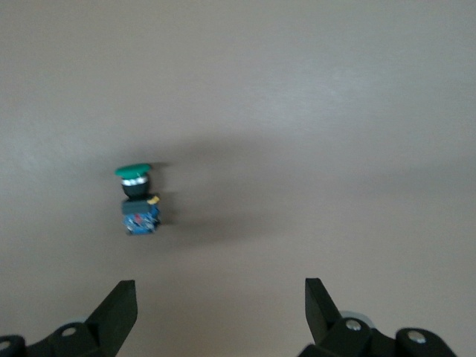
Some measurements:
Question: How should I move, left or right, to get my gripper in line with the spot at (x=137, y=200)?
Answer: left

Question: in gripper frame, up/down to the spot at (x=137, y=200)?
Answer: 0.6 in up

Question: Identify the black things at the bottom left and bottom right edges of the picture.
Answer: The gripper's fingers

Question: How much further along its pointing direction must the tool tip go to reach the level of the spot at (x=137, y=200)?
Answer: 6.8 in

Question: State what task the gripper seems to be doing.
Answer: Approaching a small object, perhaps to pick it up

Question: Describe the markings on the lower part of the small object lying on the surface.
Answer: It is blue with small multicoloured markings, including some red.

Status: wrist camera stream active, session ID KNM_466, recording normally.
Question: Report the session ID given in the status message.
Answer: KNM_466

